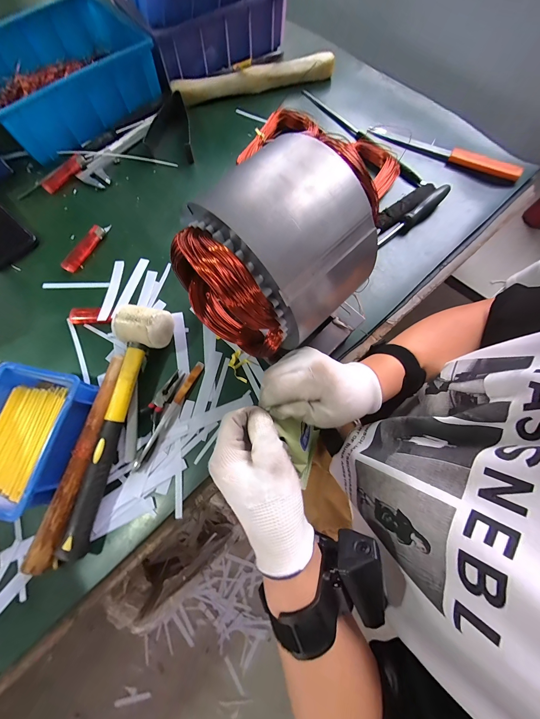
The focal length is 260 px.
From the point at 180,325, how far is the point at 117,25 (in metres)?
0.591

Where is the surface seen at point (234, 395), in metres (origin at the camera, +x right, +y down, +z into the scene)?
(-0.046, 0.047, 0.338)

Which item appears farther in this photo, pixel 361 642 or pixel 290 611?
pixel 361 642

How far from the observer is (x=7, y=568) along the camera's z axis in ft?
0.927

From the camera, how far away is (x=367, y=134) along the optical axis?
0.513 m

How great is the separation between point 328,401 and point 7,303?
0.486 metres

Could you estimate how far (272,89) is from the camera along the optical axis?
22.64 inches

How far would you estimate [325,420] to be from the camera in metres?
0.229

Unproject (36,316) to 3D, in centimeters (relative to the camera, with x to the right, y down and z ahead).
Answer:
(-34.5, -6.3, 38.3)

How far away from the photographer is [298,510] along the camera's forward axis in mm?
185

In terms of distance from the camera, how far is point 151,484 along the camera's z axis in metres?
0.304

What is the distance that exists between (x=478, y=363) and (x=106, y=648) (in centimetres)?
138.3

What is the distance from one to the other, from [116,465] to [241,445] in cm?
19.9

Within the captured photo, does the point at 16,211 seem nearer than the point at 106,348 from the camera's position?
No

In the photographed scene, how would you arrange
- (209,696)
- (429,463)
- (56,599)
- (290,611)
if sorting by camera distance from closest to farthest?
1. (290,611)
2. (429,463)
3. (56,599)
4. (209,696)

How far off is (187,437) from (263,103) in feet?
2.309

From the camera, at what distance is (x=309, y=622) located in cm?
18.0

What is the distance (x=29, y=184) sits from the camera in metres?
0.455

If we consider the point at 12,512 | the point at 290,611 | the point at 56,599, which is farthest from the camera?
the point at 56,599

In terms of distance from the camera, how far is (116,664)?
0.866 meters

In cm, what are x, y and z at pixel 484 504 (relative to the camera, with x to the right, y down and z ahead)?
(14.4, 9.7, 17.5)

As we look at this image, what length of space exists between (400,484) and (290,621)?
0.126m

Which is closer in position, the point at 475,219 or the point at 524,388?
the point at 524,388
